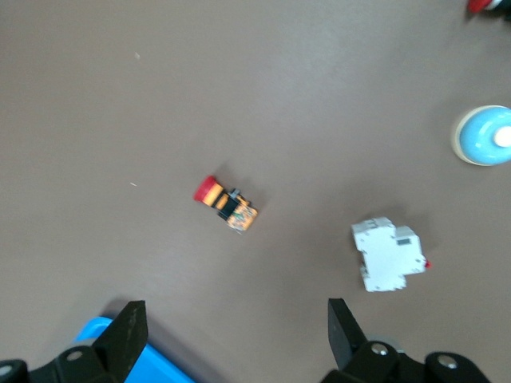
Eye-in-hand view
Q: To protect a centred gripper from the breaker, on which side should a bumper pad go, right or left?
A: Right
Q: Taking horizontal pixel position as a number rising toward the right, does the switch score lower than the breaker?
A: Yes
